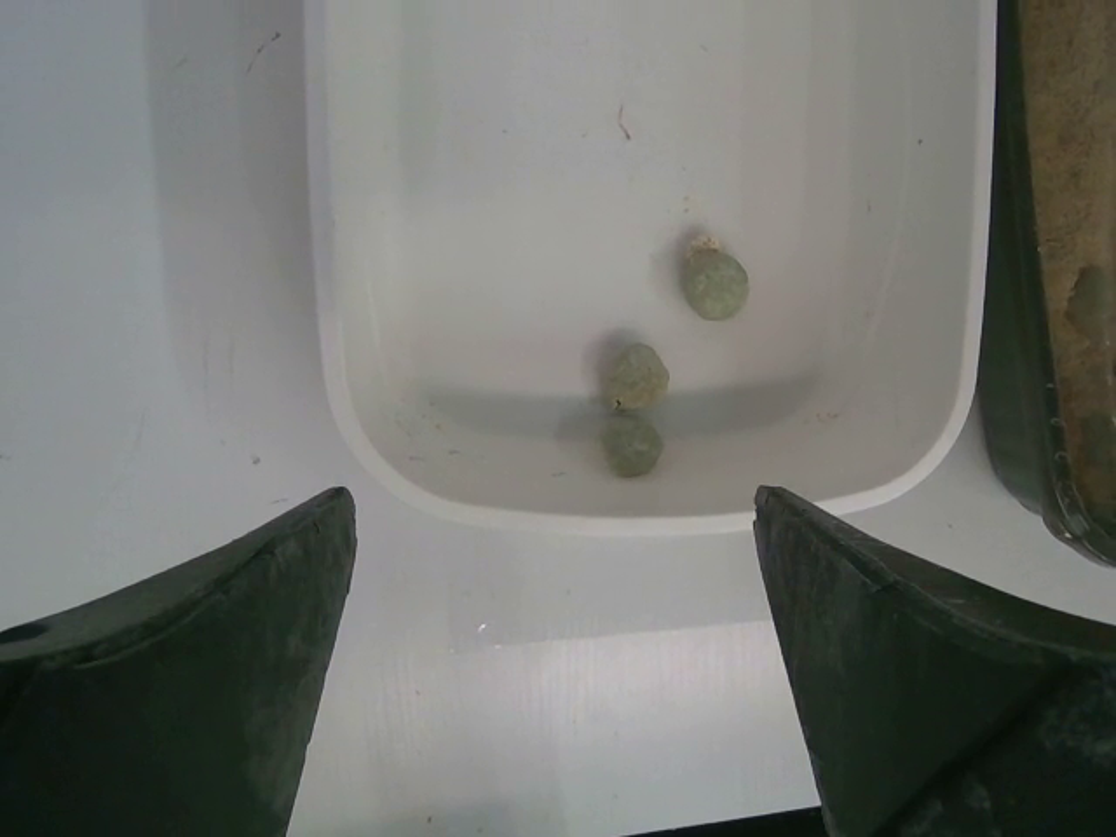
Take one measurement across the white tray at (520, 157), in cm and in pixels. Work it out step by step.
Real size ~ 27.4 cm
Opposite edges: (316, 266), (984, 266)
Apparent size = 984 - 316 = 668 px
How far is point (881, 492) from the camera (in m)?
0.29
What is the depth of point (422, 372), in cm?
32.7
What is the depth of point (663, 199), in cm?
34.2
